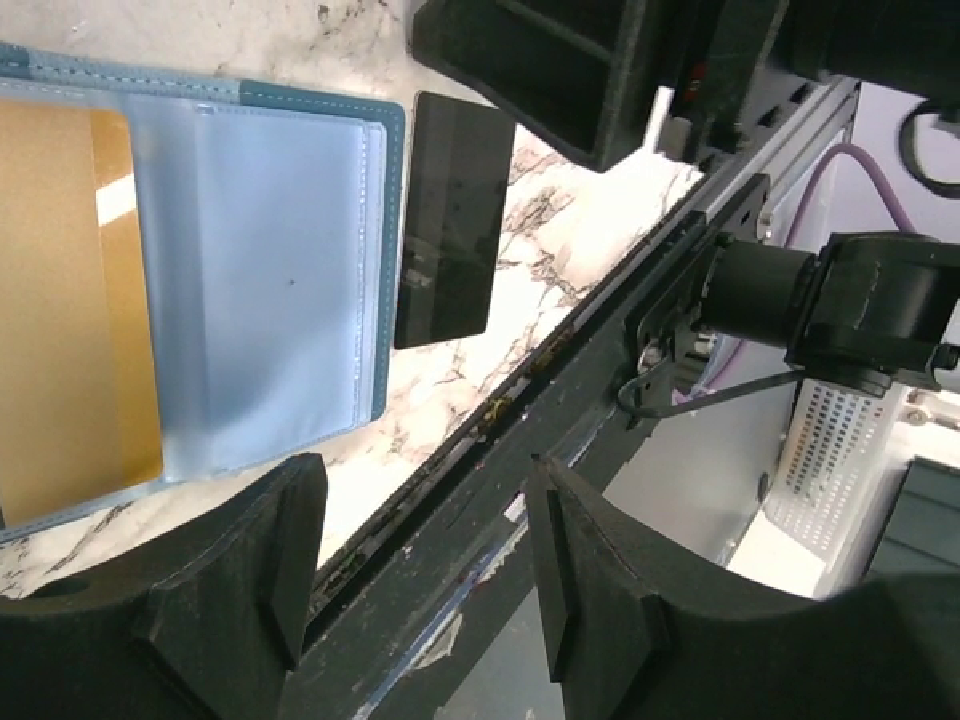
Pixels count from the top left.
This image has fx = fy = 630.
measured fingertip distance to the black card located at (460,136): 126 millimeters
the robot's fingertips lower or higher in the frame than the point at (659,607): higher
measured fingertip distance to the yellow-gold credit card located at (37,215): 96 millimeters
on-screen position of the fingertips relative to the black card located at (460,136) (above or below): below
